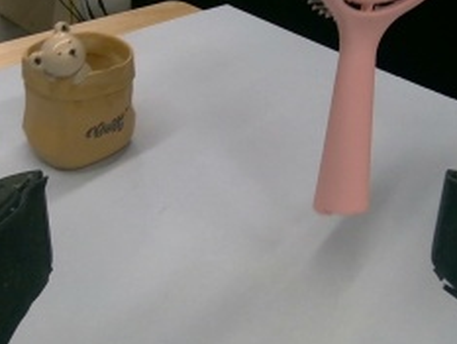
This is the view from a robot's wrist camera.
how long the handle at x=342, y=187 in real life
9.3 centimeters.

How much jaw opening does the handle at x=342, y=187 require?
About 2.2 centimeters.

